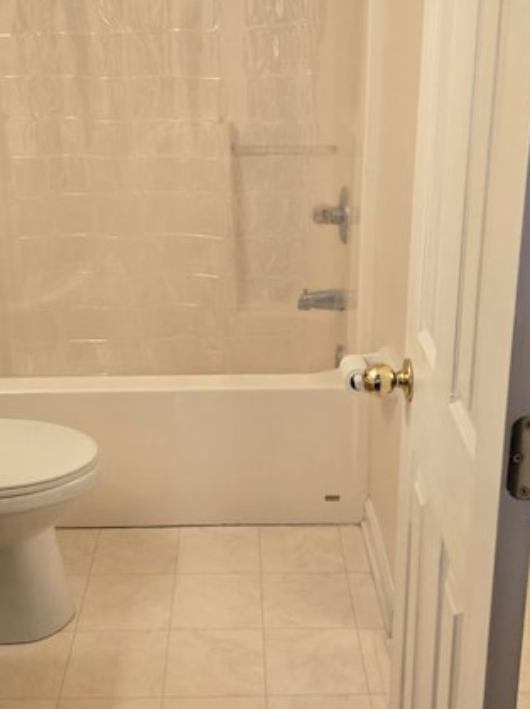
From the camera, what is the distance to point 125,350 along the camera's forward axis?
316 centimetres

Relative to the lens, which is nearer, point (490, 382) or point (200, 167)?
point (490, 382)

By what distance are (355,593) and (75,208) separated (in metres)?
1.41

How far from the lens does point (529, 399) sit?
0.99m

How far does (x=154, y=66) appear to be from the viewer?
284cm

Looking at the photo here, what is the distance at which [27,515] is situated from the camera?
2265mm

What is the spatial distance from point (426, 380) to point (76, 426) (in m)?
1.58

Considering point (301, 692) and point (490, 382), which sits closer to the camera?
point (490, 382)

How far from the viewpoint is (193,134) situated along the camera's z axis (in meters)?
2.93

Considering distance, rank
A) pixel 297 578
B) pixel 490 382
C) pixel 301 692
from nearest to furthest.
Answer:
1. pixel 490 382
2. pixel 301 692
3. pixel 297 578

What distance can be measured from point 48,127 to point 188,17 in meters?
0.54

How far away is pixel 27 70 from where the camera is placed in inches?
111

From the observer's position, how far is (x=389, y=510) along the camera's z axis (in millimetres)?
2541

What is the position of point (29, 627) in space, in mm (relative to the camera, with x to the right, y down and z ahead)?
(-569, 653, 2412)

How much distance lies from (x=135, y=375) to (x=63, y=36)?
1.05 metres

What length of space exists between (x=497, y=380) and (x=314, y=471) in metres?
1.89

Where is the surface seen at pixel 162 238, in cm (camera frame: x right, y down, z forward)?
(-32, -37, 305)

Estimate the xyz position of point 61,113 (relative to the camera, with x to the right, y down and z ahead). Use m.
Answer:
(-0.62, -0.73, 2.89)

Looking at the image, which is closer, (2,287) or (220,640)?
(220,640)

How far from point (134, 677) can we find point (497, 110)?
171 centimetres

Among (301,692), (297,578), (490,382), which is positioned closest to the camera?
(490,382)

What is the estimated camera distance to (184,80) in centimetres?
286

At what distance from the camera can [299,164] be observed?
295cm
